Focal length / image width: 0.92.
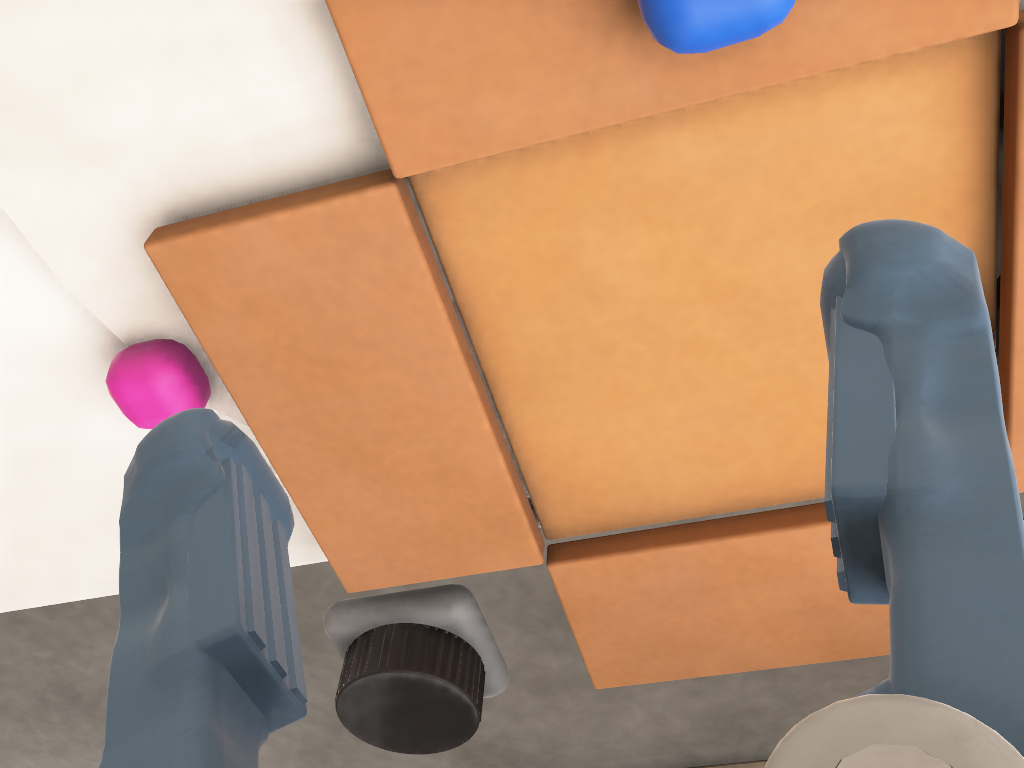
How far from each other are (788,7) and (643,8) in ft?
0.116

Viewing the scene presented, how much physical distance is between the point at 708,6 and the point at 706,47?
0.012m

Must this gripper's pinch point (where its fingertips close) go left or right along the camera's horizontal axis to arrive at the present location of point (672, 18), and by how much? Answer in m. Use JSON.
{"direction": "right", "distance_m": 0.037}

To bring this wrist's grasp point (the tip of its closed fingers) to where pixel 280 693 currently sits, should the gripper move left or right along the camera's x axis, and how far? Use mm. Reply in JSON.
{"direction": "left", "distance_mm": 27}

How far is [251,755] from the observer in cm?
9.5

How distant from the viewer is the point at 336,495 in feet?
1.243

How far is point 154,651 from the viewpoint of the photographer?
0.094 meters

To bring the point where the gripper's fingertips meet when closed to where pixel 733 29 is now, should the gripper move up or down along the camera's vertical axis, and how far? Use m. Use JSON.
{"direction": "up", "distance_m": 0.087}

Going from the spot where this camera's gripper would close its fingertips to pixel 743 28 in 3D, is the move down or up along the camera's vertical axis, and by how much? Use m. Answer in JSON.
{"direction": "up", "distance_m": 0.088}

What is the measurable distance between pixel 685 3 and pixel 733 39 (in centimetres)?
1.7

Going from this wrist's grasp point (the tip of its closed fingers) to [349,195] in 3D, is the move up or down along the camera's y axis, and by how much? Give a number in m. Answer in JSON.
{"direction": "up", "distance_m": 0.059}

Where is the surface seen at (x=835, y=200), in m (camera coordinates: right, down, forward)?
(0.103, -0.058, 0.302)

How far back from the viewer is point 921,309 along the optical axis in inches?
3.81

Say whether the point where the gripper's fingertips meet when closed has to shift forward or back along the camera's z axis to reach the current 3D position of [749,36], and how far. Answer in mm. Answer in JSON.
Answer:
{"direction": "forward", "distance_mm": 115}

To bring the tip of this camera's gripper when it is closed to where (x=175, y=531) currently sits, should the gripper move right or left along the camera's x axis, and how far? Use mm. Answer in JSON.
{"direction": "left", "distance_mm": 41}

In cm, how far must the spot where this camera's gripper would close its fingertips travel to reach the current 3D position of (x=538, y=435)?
24.8

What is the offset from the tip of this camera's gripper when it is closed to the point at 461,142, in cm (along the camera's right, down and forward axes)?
(-1.8, -7.2, 16.1)

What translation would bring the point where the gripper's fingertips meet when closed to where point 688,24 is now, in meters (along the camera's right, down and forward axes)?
(0.041, -0.088, 0.110)

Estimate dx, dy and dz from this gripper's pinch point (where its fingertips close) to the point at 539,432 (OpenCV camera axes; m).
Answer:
(0.008, 0.019, 0.246)

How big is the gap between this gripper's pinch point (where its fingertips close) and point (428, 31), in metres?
0.174
